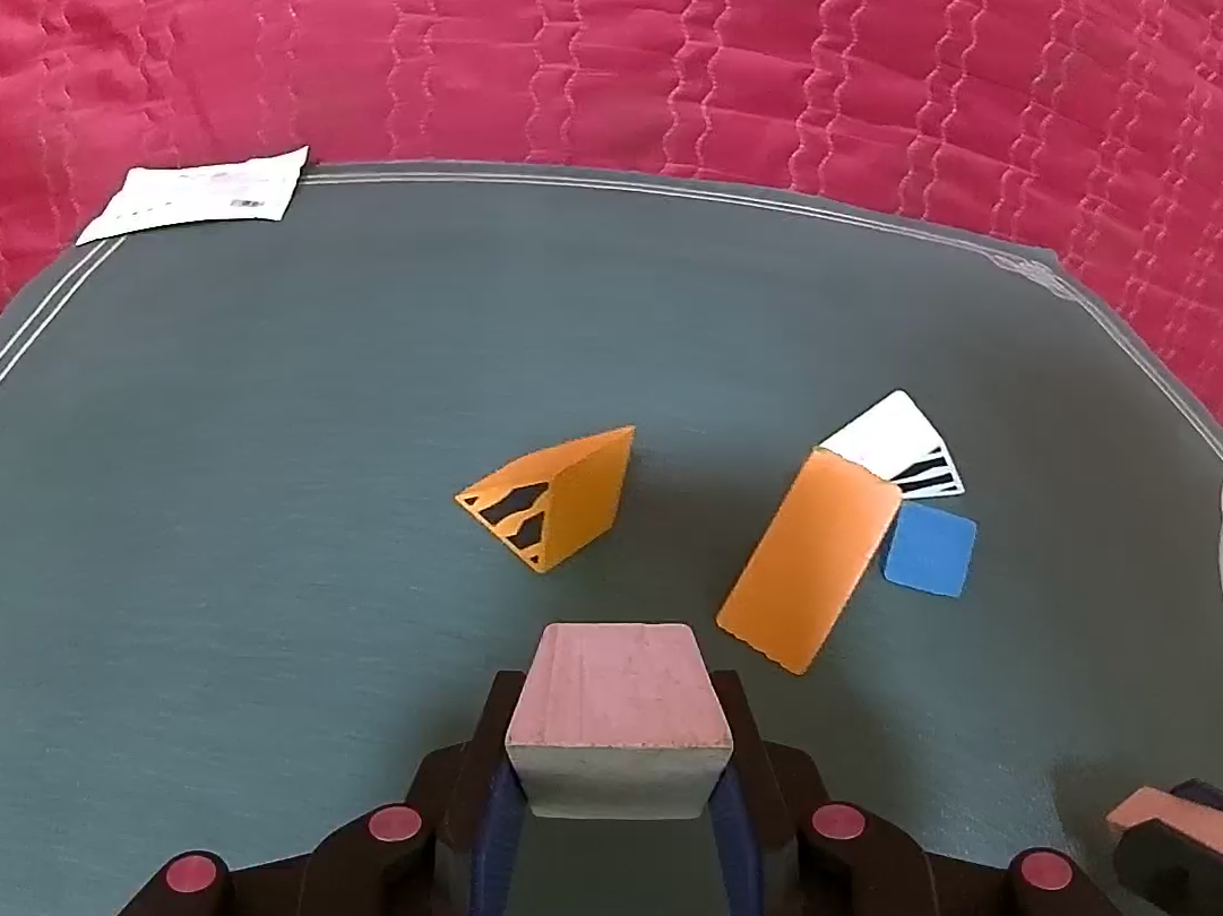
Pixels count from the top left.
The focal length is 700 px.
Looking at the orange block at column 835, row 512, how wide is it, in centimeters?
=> 3.0 centimeters
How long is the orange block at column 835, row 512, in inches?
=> 2.3 inches
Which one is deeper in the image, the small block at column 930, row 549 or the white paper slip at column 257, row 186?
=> The white paper slip
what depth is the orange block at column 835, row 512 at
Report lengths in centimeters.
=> 18.7 centimeters
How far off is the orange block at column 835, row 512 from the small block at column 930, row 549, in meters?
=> 0.050 meters
